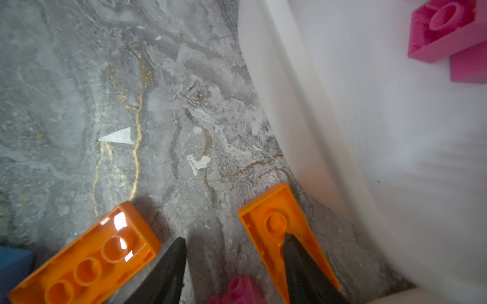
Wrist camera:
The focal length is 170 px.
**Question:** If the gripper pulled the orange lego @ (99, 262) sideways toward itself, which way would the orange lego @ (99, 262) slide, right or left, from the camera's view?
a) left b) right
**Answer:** b)

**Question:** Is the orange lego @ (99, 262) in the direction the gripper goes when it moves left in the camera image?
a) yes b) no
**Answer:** a)

